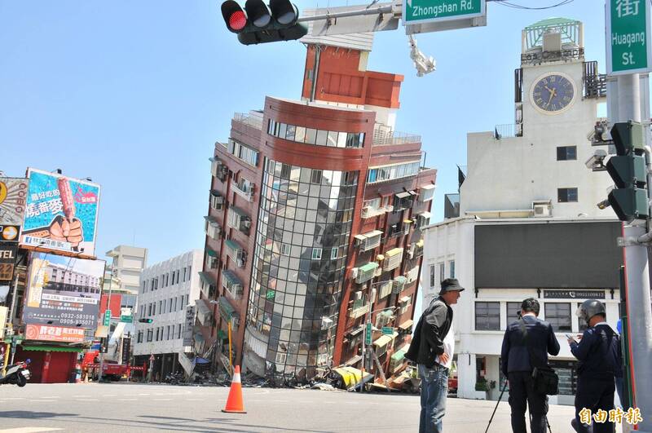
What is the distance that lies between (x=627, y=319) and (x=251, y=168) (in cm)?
5544

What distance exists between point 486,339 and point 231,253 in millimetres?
28526

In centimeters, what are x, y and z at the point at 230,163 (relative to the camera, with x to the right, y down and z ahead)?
(-916, -507, 6956)

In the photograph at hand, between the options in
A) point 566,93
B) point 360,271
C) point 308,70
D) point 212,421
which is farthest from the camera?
point 308,70

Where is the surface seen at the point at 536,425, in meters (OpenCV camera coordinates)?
(2.31, 2.29, 7.98)

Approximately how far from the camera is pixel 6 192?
61281 mm

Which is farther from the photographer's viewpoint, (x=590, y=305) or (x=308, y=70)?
(x=308, y=70)

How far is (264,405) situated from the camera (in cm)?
1672

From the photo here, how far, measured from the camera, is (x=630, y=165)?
8.45 meters

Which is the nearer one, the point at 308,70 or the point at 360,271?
the point at 360,271

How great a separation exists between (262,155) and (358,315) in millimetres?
16666

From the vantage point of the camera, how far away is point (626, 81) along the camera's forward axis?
9875mm

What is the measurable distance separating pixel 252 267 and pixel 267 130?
39.3ft

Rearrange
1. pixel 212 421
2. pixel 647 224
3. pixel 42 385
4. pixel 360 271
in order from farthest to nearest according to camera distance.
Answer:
pixel 360 271 > pixel 42 385 > pixel 212 421 > pixel 647 224

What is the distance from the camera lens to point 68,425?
9.34 m

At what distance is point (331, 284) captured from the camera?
61531mm

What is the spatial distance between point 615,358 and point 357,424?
5.01 meters

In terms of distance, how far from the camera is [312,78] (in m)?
75.3

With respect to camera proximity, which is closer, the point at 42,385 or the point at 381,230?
the point at 42,385

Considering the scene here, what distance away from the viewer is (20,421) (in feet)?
32.0

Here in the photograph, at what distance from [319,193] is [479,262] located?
52.1 ft

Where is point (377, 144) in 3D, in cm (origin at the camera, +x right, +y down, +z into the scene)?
(463, -641, 6500)

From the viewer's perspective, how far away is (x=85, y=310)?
62.3 meters
